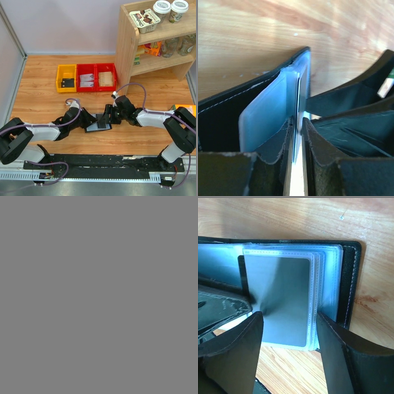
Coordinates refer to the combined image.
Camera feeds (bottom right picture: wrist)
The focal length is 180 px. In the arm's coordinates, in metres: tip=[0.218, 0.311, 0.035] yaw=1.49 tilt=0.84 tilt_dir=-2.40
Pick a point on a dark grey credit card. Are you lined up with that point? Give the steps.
Dark grey credit card: at (284, 292)
Going straight down, the gripper lands at: (284, 316)
Offset right in the image ~ 0.004 m
Offset up in the image ~ 0.023 m
Image right, in the arm's axes = (cos(yaw), sin(yaw)) = (cos(1.49), sin(1.49)) = (0.081, 0.997)
Image up, in the arm's axes = (-sin(yaw), cos(yaw)) = (-0.997, 0.081)
Move = offset right * image right + offset up * image up = 0.004 * (0.081, 0.997) + 0.023 * (-0.997, 0.081) = (-0.023, 0.006) m
Target = tip + move = (0.218, 0.311) + (-0.023, 0.006) = (0.195, 0.317) m
Length of the move = sqrt((-0.023)**2 + 0.006**2) = 0.024 m
Lined up (within 0.02 m)? 0.024 >= 0.02, so no
